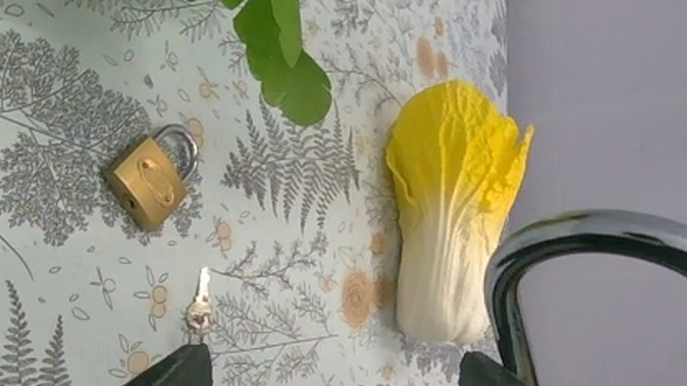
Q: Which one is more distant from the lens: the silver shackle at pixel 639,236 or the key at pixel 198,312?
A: The key
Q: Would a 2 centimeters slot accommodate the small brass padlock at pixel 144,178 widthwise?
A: No
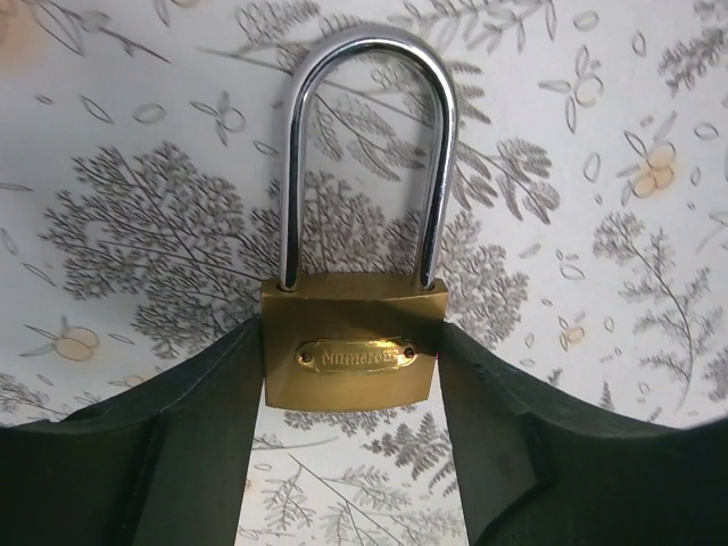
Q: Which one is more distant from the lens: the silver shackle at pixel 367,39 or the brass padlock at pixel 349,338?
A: The brass padlock
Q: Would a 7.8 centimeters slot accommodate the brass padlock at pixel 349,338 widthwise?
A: Yes
